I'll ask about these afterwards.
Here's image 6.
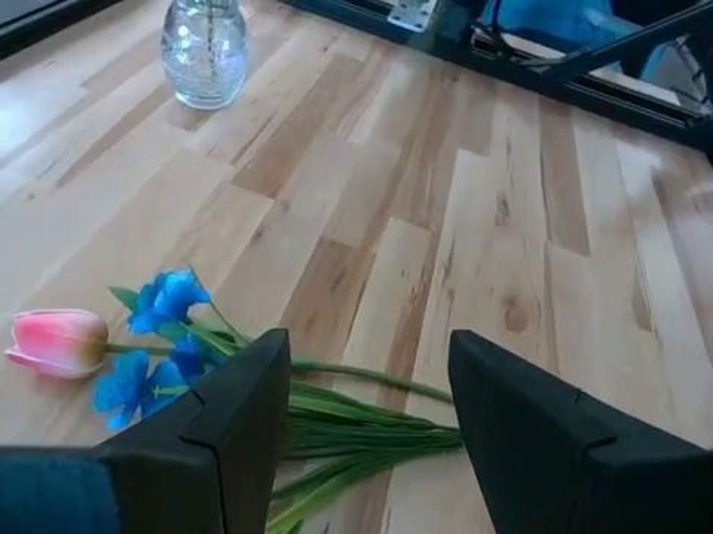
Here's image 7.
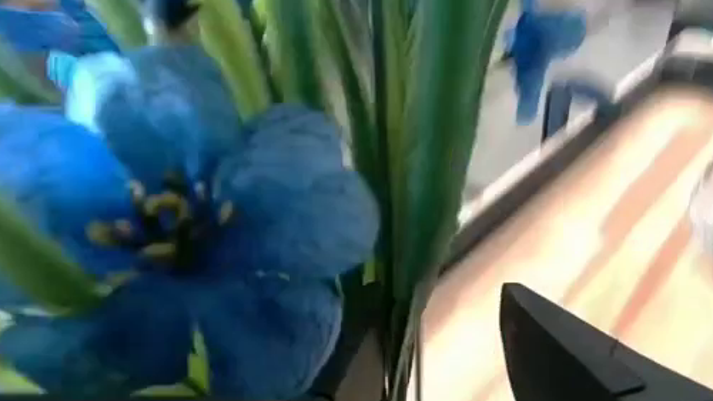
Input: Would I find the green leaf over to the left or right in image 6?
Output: left
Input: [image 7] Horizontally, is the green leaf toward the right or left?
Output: left
